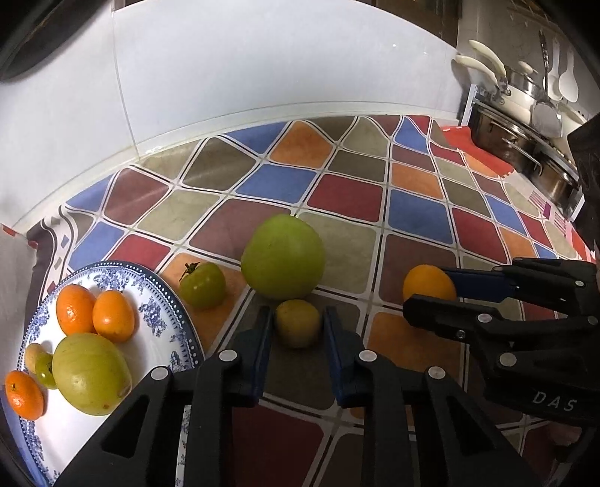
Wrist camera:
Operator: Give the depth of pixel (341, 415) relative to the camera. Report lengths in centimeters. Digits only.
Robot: 9.8
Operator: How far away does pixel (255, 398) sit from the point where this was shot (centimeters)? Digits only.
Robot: 6.6
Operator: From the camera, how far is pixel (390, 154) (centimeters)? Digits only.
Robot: 30.1
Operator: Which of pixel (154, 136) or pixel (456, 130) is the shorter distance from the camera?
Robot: pixel (154, 136)
